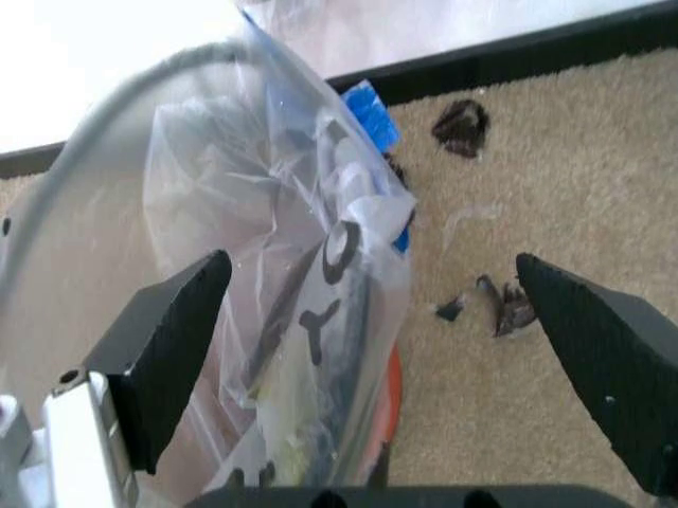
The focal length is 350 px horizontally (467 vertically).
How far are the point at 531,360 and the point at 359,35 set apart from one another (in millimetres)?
324

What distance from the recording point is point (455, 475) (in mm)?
337

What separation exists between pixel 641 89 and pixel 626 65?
2.7 centimetres

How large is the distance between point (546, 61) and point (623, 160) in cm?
11.7

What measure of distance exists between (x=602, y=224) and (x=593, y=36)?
0.153 metres

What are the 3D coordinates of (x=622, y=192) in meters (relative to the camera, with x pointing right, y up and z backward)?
(0.302, 0.052, -0.359)

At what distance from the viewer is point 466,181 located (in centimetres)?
41.3

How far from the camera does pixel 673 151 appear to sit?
352 millimetres

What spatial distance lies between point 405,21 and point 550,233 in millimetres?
235

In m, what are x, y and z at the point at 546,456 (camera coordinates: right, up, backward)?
(0.196, -0.138, -0.317)

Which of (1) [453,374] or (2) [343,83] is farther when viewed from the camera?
(2) [343,83]

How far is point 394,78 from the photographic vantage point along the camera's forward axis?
43.6 centimetres

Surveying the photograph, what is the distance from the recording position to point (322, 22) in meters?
0.391

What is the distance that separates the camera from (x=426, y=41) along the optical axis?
394 mm

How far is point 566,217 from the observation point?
0.370 m

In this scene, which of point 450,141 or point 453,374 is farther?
point 450,141

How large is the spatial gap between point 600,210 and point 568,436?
18.0 centimetres

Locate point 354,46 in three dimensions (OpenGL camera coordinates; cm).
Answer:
(2.3, 19.0, -40.9)

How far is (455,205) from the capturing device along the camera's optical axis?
40.9 cm

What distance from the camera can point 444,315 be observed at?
0.379m

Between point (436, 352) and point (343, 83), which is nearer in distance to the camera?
point (436, 352)
